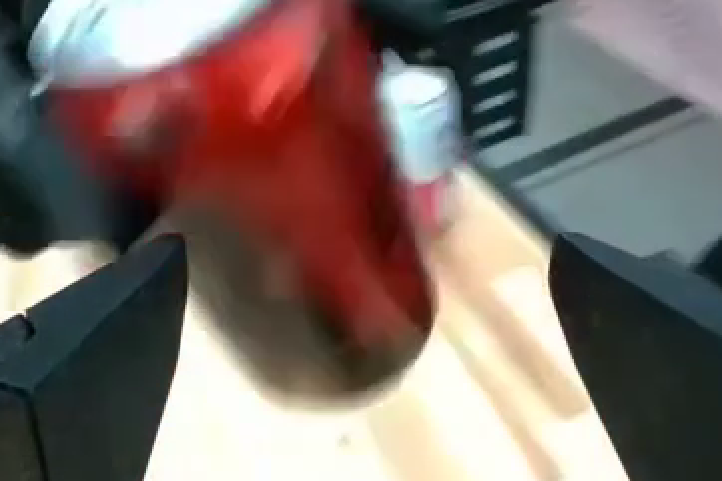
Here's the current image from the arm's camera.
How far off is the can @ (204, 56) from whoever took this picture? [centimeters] 11.2
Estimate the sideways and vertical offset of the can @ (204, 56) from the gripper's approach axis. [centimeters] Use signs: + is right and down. (-2.8, -3.2)
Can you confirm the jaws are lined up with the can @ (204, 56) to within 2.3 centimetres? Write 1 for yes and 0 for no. 0
